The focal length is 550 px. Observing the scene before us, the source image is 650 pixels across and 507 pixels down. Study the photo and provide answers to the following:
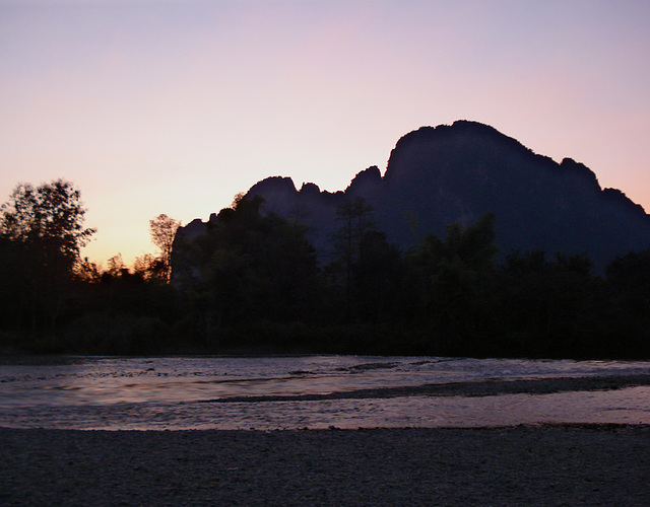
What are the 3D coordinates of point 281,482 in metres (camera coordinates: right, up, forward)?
(-0.57, -3.01, 7.29)

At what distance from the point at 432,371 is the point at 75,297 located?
3979cm

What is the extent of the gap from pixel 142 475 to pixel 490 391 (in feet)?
50.3

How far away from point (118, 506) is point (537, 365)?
36625 millimetres

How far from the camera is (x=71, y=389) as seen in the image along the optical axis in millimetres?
21250

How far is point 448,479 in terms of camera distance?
7.51m

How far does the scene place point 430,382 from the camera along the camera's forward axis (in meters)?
24.7

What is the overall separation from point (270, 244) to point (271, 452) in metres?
63.0

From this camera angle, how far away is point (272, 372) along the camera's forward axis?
32.4 metres

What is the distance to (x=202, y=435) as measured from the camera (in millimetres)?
10805

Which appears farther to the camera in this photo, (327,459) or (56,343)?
(56,343)

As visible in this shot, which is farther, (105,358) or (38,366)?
(105,358)

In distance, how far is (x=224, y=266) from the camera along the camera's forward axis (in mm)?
60594

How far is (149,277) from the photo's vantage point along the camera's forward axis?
7106cm

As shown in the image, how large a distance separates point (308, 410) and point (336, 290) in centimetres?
5744

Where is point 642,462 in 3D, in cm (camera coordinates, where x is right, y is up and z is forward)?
(490, -324, 856)

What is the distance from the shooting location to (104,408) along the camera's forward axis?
16.0 m

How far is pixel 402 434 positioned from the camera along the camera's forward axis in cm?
1109

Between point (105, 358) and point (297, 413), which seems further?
point (105, 358)

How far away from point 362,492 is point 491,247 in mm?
62210

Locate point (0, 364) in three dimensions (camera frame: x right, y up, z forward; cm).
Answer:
(-2183, -748, 3728)

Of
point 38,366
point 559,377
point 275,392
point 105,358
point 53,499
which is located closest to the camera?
point 53,499

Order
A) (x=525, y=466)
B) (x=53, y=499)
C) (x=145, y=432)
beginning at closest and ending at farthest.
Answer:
(x=53, y=499), (x=525, y=466), (x=145, y=432)
